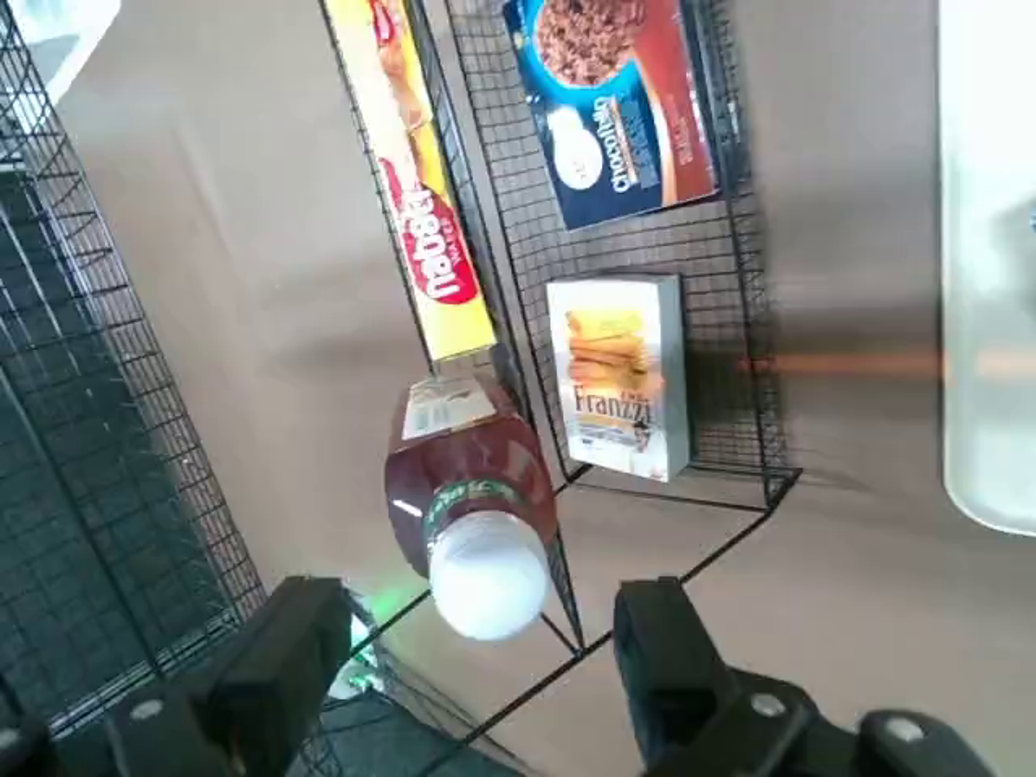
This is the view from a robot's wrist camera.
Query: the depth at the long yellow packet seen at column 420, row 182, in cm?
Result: Approx. 31.0 cm
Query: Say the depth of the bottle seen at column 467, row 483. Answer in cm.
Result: Approx. 25.3 cm
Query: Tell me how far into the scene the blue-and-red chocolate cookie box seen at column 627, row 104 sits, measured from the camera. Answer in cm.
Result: Approx. 38.5 cm
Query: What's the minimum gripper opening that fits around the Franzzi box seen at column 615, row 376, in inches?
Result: Approx. 4.1 in
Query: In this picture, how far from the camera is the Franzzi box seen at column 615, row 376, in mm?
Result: Approx. 483 mm
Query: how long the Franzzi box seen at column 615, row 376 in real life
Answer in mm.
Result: Approx. 161 mm
